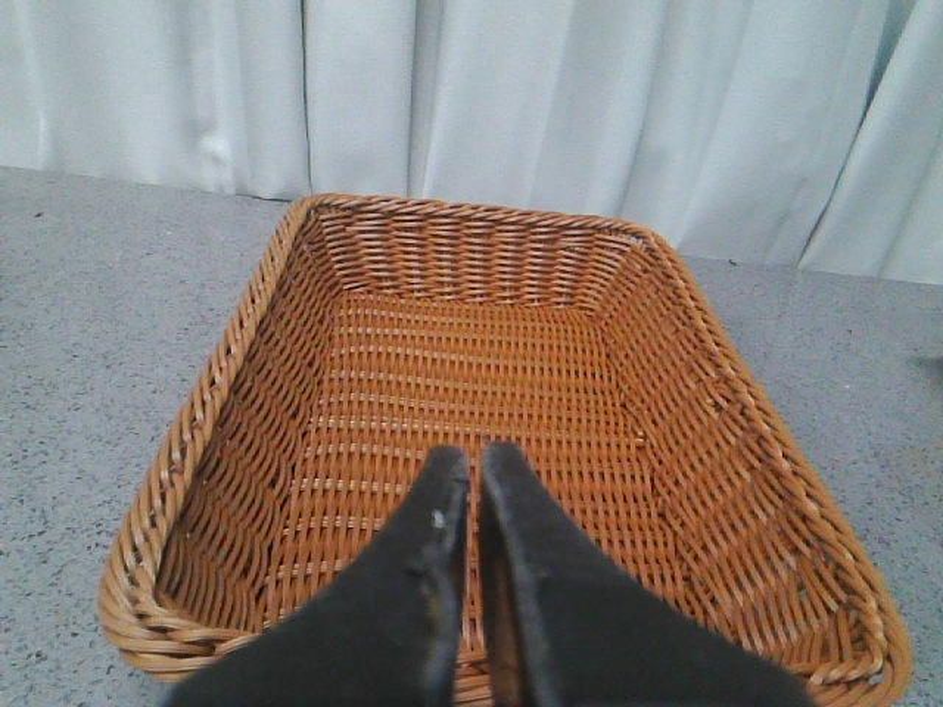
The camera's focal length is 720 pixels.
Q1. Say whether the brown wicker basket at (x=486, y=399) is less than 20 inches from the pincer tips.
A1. Yes

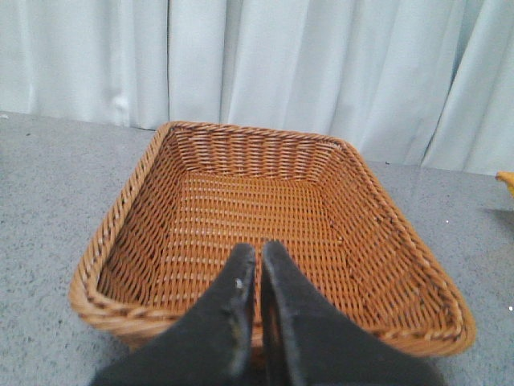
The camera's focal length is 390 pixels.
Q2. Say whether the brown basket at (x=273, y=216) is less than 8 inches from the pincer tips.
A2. No

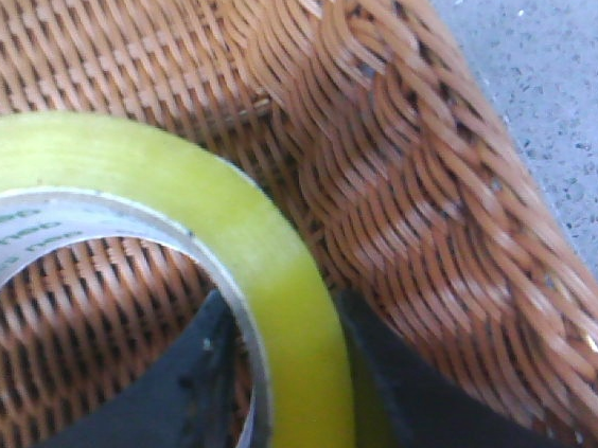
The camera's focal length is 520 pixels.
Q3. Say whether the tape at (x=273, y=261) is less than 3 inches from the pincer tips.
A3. Yes

